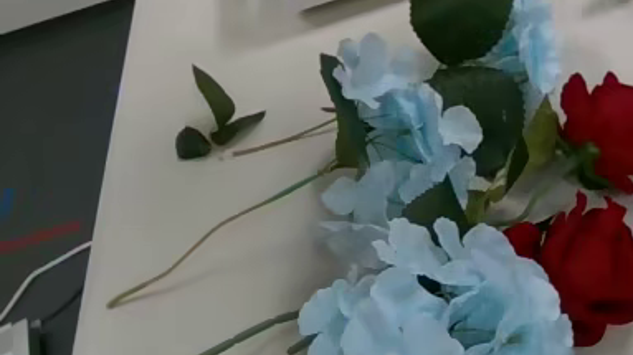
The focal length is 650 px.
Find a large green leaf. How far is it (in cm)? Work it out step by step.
Position in the image: (463, 17)
Edges: (412, 19), (508, 19)
Size in pixels = 508 − 412 = 96 px
Real size ≈ 7.3 cm
Distance = focal length × real size ÷ size in pixels = 650 × 7.3 ÷ 96 = 49.4 cm
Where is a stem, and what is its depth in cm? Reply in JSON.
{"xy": [182, 260], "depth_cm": 53.6}
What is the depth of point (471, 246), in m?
0.37
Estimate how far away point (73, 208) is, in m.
1.90
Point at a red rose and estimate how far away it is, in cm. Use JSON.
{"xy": [627, 131], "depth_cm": 43.7}
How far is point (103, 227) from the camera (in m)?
0.59
